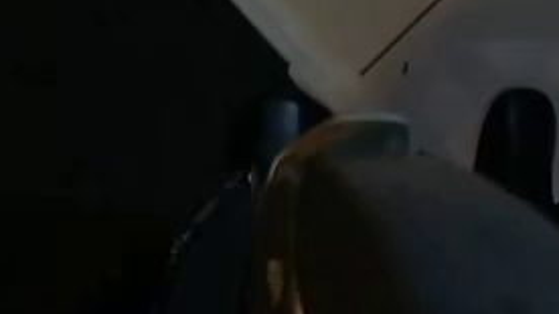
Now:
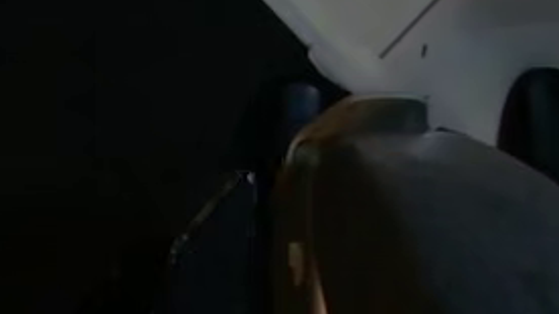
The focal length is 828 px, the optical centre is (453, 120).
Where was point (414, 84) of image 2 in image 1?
[394, 101]
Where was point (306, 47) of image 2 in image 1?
[287, 63]
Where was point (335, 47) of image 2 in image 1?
[315, 63]
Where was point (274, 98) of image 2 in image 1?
[253, 113]
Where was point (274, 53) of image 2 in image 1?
[255, 69]
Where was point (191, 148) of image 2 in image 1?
[169, 162]
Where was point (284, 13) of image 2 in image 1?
[266, 29]
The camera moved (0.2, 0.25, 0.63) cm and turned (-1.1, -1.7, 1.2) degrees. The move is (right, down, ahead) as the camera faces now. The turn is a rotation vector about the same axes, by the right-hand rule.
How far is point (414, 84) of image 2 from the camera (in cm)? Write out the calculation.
In image 1: (394, 101)
Lens distortion: small
Corrected for the turn = (394, 101) rotated by (1.1, 1.7, -1.2) degrees = (418, 86)
Shift in x = 418 - 414 = 4 px, too small to triangulate
Depth by eye: about 66.3 cm
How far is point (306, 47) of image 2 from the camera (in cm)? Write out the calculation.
In image 1: (287, 63)
Lens distortion: small
Corrected for the turn = (287, 63) rotated by (1.1, 1.7, -1.2) degrees = (311, 51)
Shift in x = 311 - 306 = 5 px, too small to triangulate
Depth by eye: about 63.1 cm
